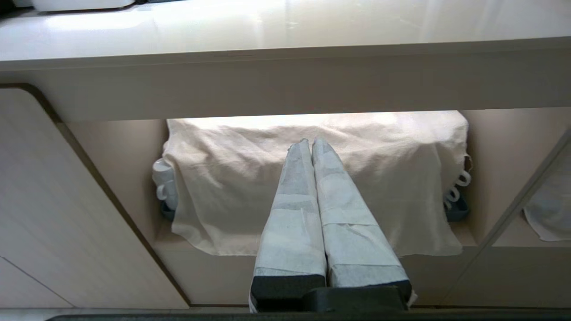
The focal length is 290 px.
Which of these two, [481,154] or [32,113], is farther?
[481,154]

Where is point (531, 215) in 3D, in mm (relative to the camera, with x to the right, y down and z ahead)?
(616, 129, 724)

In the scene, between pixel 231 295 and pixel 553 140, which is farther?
pixel 231 295

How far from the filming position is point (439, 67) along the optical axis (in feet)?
1.24

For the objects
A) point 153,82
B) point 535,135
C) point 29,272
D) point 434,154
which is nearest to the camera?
point 153,82

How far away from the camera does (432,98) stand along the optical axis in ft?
1.35

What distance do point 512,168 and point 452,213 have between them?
0.19m

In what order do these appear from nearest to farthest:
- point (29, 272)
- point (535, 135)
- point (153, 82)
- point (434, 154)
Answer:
1. point (153, 82)
2. point (535, 135)
3. point (434, 154)
4. point (29, 272)

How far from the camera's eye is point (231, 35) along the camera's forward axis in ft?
1.35

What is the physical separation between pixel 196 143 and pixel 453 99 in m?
0.56

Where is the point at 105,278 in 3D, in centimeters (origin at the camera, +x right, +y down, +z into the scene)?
(-52.4, 33.1, 82.6)

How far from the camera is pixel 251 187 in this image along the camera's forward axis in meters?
0.71

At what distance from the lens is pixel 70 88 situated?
0.42m

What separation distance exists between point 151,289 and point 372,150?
0.77 m

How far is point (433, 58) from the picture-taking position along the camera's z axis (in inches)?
14.59

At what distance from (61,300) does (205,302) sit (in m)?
0.48

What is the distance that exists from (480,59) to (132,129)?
65.6 centimetres

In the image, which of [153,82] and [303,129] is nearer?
[153,82]

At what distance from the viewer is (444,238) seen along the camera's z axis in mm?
686

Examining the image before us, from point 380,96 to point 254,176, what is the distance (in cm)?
37.8

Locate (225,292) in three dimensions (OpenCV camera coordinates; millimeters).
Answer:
(-194, 406, 910)

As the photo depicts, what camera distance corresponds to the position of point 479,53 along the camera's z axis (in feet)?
1.20

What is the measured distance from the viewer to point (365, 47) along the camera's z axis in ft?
1.19
